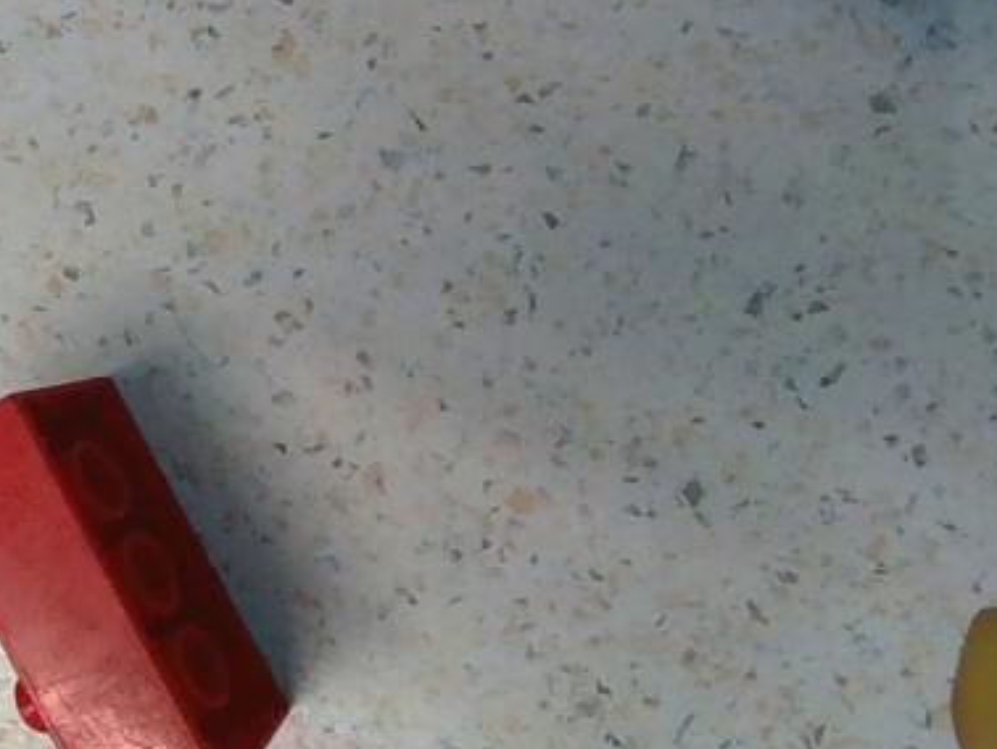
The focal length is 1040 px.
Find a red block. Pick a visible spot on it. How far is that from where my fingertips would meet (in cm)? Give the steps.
Where the fingertips would meet: at (459, 665), depth ≈ 9.3 cm
Red block: at (104, 610), depth ≈ 14.1 cm
Forward = object depth - fingertip depth = 14.1 - 9.3 = 4.8 cm
Right of the fingertips ≈ -4.8 cm
Down from the fingertips ≈ 1.0 cm
Straight-line distance = sqrt(forward^2 + right^2 + down^2) = sqrt(4.8^2 + (-4.8)^2 + 1.0^2) = 6.9 cm
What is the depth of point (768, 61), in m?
0.163
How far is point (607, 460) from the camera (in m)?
0.165
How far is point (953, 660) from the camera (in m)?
0.158
